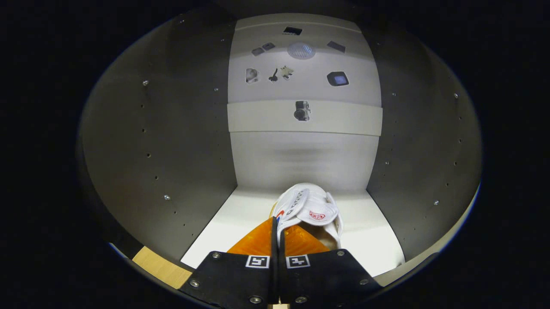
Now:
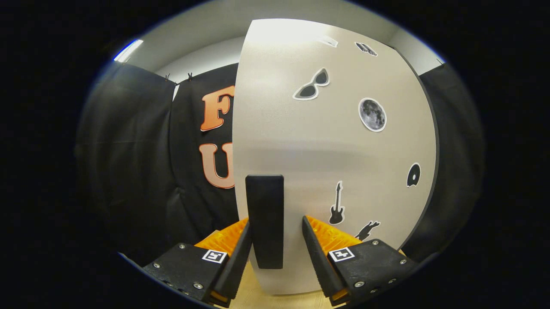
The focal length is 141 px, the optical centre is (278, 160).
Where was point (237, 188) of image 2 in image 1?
moved
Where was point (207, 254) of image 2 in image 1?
on the gripper
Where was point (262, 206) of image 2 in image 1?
moved
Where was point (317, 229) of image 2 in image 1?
moved
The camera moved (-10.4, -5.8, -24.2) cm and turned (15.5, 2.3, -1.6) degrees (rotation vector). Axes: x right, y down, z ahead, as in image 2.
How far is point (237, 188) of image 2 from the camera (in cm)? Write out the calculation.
Match in image 1: it moved, so can't triangulate
Depth by eye ≈ 13.6 cm
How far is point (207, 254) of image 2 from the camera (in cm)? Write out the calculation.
Match in image 1: it moves with the camera, so can't triangulate
Depth by eye ≈ 5.7 cm
